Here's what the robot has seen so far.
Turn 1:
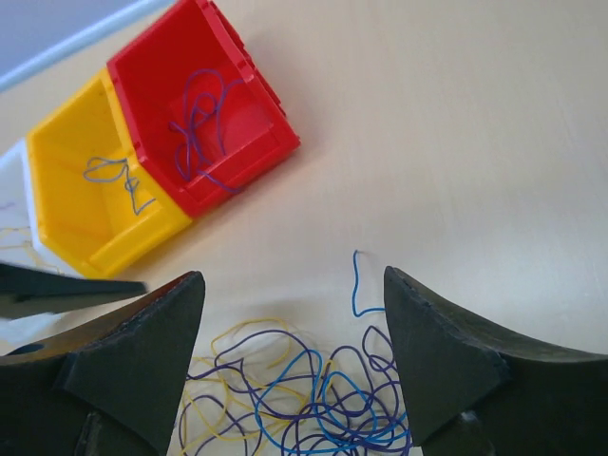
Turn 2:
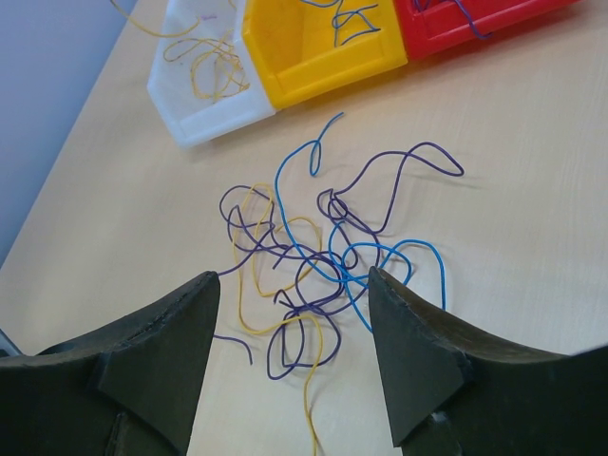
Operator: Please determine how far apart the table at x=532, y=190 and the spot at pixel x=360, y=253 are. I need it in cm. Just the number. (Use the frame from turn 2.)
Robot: 11.6
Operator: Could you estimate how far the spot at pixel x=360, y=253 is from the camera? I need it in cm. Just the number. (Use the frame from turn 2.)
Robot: 27.3
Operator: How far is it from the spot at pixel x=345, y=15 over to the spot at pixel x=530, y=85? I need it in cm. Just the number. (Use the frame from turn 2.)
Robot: 19.6
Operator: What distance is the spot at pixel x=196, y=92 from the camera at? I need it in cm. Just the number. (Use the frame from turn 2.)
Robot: 41.6
